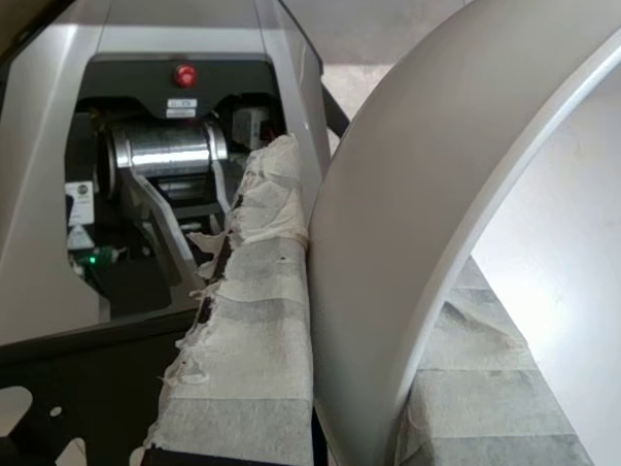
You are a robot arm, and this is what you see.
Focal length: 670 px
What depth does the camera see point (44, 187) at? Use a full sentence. From the lens, point (44, 187) is about 82.8cm away.
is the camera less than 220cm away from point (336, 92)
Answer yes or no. Yes.
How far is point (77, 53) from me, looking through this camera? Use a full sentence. The distance from the camera to point (77, 53) is 79.6cm.
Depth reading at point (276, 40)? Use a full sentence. From the look of it, point (276, 40) is 92.8cm from the camera.
